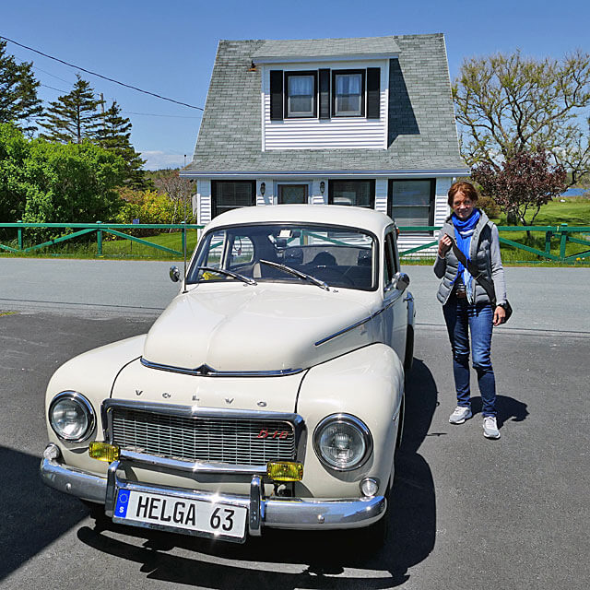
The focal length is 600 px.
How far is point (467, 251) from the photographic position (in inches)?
190

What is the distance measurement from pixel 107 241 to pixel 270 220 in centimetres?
1712

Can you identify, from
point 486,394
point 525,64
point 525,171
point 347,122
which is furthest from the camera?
point 525,64

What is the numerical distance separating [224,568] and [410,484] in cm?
148

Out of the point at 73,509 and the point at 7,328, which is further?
the point at 7,328

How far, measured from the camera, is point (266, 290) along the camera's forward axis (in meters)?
4.19

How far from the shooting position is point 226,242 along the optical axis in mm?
4645

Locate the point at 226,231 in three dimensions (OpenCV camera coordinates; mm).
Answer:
(-532, -489, 4680)

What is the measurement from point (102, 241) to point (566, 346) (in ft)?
52.6

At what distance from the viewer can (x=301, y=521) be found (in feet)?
9.10

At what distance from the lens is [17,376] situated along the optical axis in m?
6.35

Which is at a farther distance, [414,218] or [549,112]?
[549,112]

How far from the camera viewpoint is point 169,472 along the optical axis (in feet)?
9.93

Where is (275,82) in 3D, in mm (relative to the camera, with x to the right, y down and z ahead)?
(-655, -7017, 19953)

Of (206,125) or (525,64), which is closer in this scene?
(206,125)

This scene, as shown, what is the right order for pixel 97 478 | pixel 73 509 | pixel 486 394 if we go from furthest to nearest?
pixel 486 394 → pixel 73 509 → pixel 97 478

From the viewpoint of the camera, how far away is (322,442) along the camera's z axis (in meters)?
2.91

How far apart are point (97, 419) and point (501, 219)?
113ft

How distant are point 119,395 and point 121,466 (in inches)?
13.9

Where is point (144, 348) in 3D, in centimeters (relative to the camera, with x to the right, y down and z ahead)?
(-87, 31, 348)

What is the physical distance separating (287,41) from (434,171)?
7279 millimetres

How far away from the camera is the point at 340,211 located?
4863 millimetres

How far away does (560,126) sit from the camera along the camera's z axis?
32594mm
